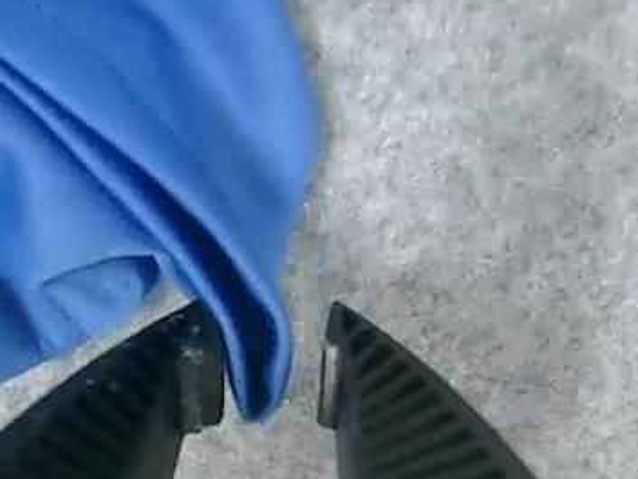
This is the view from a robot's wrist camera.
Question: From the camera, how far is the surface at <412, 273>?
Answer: Estimated at 18 cm.

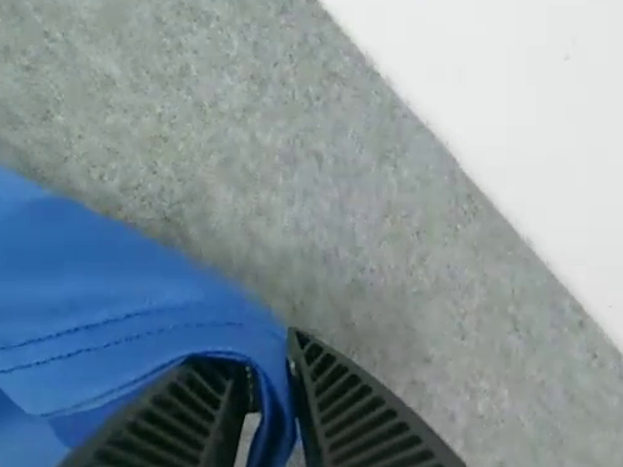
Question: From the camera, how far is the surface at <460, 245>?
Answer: Estimated at 47 cm.

